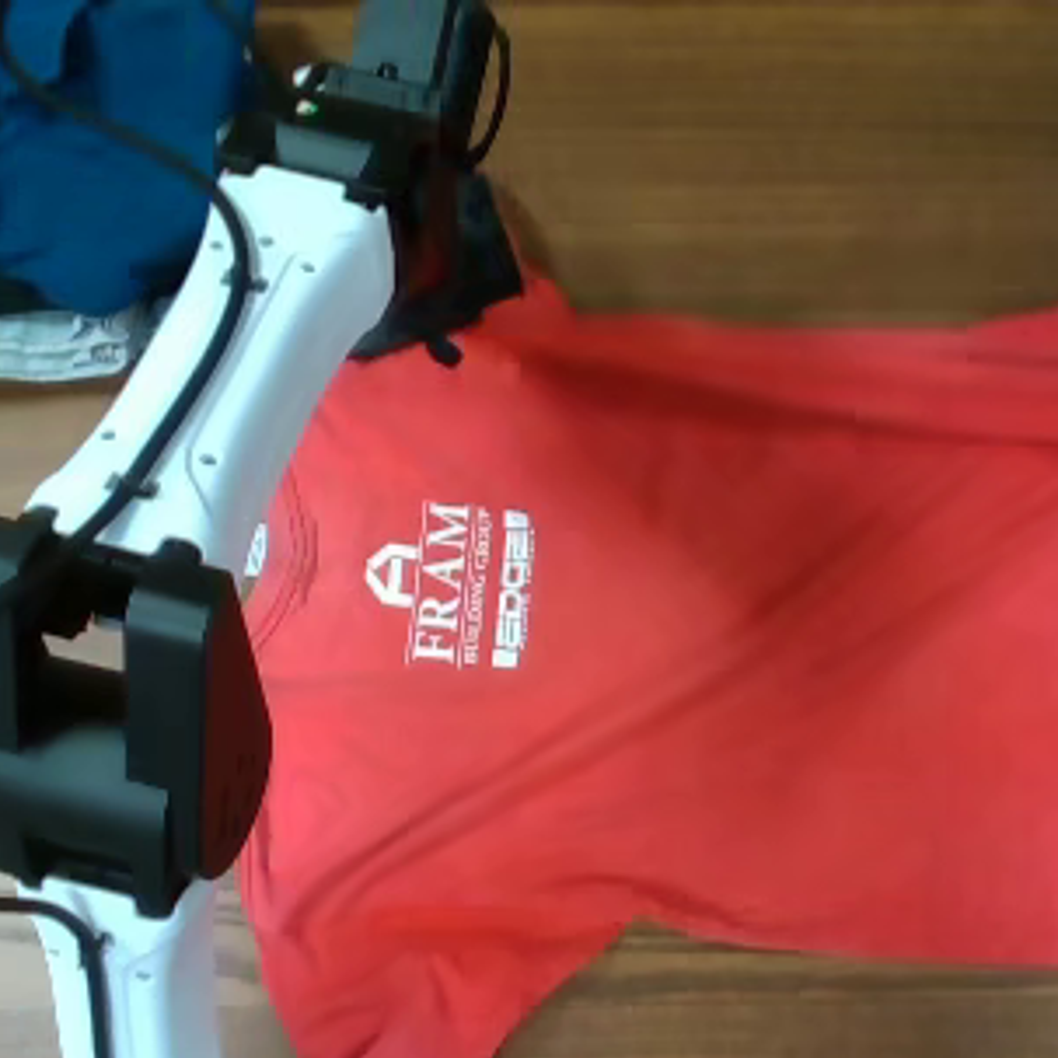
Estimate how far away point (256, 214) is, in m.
0.578
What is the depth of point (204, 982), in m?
0.636
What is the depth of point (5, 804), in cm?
52.6
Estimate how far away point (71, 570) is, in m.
0.509
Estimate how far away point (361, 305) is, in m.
0.603
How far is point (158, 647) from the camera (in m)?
0.482
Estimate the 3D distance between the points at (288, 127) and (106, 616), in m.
0.205
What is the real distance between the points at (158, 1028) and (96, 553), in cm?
20.2
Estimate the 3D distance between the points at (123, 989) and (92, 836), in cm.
8.6
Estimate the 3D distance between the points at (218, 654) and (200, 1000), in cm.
20.6
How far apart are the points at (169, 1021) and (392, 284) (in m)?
0.297
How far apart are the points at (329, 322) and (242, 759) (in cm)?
16.3
